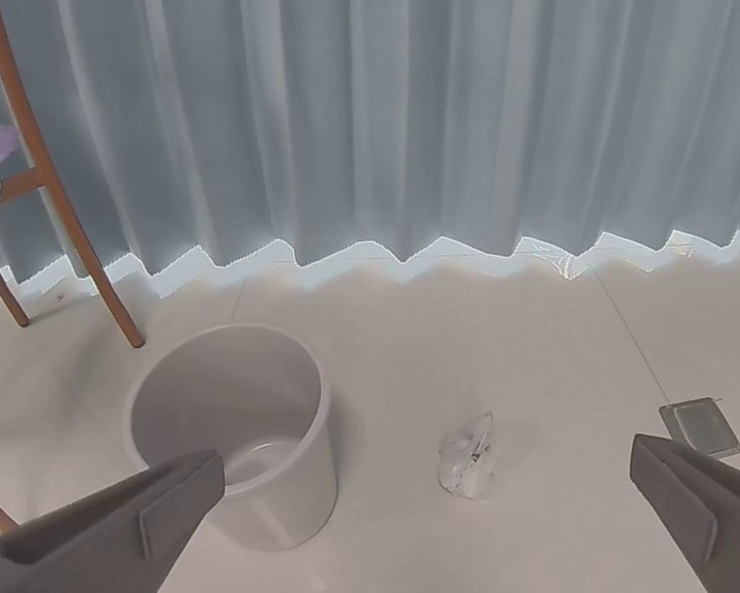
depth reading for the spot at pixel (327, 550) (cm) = 55.9
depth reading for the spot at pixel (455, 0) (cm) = 66.5
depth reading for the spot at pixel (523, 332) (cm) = 81.0
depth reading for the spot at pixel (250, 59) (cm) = 76.3
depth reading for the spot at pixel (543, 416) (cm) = 67.3
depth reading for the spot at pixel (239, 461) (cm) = 65.8
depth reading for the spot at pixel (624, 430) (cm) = 62.6
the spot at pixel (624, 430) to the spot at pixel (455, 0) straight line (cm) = 78.5
